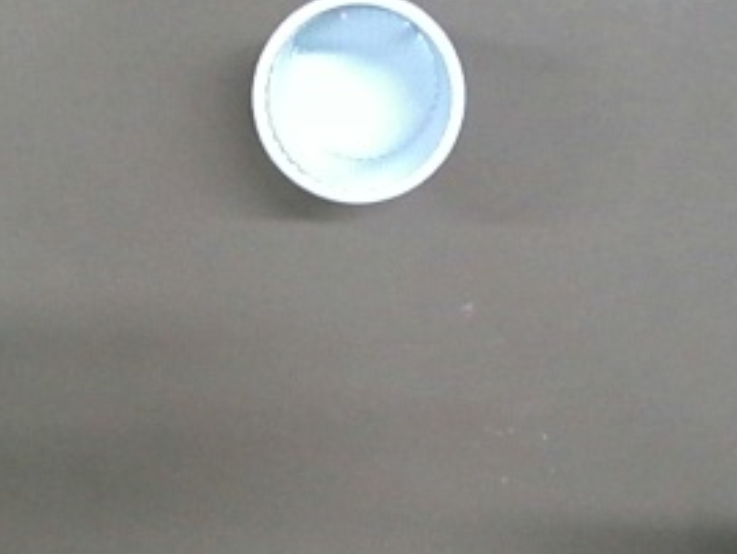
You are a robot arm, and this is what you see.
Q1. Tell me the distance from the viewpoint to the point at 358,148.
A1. 54.7 cm

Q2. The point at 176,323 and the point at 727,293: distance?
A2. 29.9 cm

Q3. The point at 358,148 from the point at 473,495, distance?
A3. 20.9 cm

